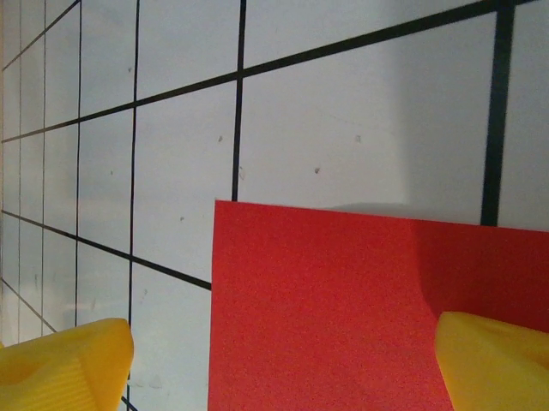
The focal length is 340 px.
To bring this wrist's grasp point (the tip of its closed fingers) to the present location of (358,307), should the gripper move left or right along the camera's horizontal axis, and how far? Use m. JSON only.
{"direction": "right", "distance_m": 0.026}

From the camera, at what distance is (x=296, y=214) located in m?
0.131

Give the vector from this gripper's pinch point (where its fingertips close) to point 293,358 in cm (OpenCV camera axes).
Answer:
(0.6, 2.4, 4.0)

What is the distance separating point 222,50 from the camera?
0.159 meters

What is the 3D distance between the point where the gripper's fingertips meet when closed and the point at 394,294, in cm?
3.8

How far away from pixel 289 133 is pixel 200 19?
0.088 metres

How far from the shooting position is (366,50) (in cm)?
11.1

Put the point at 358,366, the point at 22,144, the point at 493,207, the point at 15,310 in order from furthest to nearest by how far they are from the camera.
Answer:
the point at 15,310
the point at 22,144
the point at 358,366
the point at 493,207

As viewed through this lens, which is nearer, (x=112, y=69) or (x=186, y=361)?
(x=186, y=361)

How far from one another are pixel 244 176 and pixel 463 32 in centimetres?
9.4

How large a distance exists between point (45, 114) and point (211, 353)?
0.320 meters

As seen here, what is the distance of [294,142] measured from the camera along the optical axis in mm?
131

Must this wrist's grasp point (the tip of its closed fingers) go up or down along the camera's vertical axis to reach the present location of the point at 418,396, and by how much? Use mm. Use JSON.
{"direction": "down", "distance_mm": 22}

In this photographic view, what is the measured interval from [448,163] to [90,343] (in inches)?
4.03

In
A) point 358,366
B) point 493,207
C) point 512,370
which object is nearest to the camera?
point 512,370

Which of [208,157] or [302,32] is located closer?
[302,32]

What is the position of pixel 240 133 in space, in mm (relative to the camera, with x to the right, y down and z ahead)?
(-15, -34, 151)

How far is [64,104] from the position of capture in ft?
1.003

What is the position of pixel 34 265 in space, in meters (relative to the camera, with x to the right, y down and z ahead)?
(-0.270, 0.064, 0.377)

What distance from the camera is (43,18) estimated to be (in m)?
0.345

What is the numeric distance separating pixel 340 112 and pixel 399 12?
0.034m

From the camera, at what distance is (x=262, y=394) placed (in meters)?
0.144

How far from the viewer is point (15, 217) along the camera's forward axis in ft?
1.422

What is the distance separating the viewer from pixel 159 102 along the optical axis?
0.646 feet

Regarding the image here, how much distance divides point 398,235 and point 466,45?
5.6cm

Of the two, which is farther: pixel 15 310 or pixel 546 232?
pixel 15 310

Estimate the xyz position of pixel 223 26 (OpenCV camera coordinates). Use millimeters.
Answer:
(-24, -86, 158)
